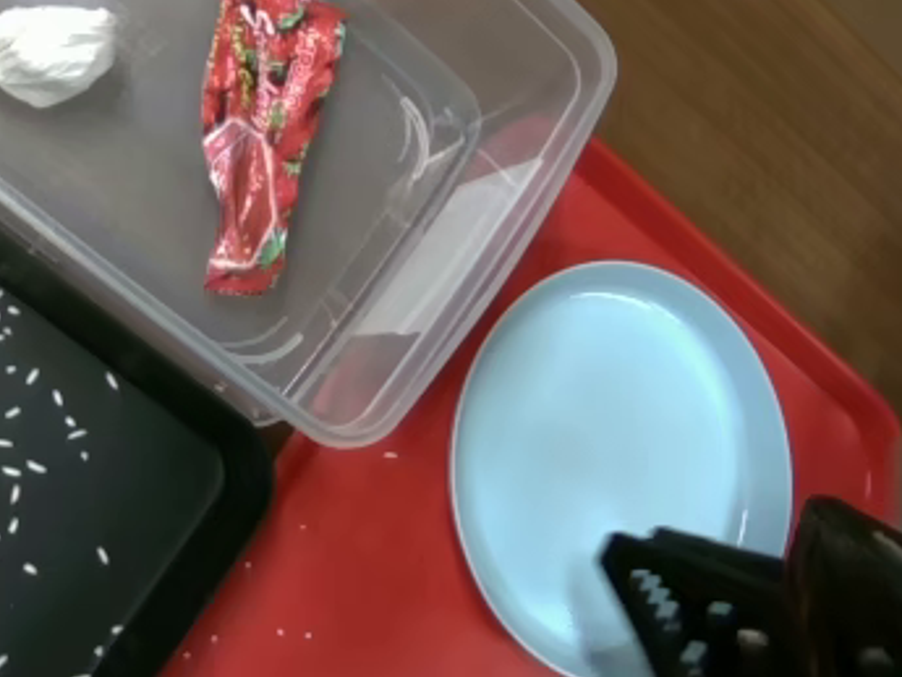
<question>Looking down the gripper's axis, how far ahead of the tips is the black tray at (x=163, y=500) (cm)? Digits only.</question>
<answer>17.2</answer>
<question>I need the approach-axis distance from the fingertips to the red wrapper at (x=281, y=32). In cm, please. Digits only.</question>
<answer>29.4</answer>
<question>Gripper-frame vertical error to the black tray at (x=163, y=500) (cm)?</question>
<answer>15.6 down</answer>
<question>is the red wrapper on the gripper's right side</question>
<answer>Nope.</answer>
